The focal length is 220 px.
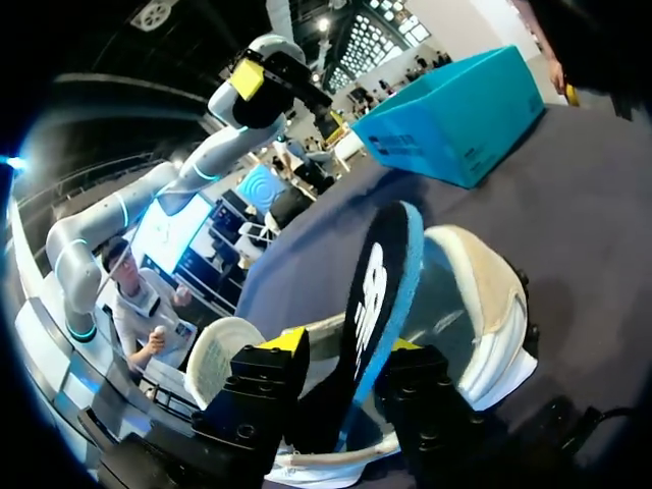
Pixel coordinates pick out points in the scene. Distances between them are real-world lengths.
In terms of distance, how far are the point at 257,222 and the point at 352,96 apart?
17.503ft

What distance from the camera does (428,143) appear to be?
256mm

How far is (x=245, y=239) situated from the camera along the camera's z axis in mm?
3886

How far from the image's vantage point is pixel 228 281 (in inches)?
111.38

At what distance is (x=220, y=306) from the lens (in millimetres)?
2505

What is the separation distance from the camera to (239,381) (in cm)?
6.7

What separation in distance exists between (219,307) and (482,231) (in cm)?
301.0

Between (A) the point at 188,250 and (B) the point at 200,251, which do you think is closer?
(A) the point at 188,250

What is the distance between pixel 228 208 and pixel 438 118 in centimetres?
506.9

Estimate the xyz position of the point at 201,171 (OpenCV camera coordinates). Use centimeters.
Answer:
(-34.8, -19.8, 42.8)

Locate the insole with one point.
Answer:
(372, 305)

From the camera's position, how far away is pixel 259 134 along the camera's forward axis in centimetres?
38.5

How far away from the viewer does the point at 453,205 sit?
256 millimetres

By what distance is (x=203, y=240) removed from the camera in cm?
314.2

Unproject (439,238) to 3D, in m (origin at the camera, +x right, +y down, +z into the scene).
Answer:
(0.042, -0.005, 0.084)

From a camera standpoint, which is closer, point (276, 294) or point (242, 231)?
point (276, 294)

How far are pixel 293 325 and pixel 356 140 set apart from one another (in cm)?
174.4

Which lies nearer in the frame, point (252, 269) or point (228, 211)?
point (252, 269)
